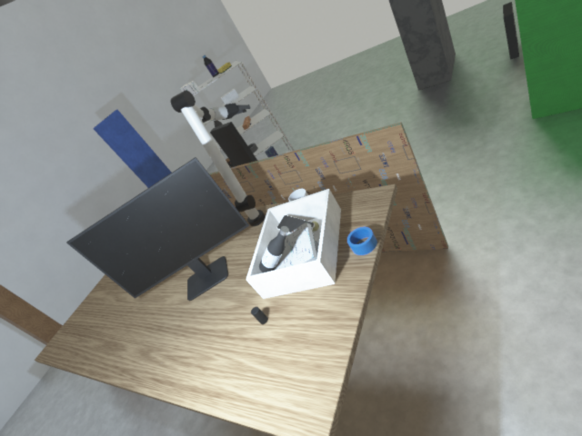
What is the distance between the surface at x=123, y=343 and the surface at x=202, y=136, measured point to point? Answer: 1.00 m.
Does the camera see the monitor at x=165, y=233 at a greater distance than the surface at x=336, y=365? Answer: Yes.
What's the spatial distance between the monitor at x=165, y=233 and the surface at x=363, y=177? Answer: 1.03 m.
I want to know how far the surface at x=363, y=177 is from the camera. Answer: 1.90 m.
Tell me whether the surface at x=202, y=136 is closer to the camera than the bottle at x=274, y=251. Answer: No.
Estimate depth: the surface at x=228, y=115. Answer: 1.91 m.
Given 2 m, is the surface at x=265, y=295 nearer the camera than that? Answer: Yes.
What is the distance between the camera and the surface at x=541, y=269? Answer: 1.71 m.
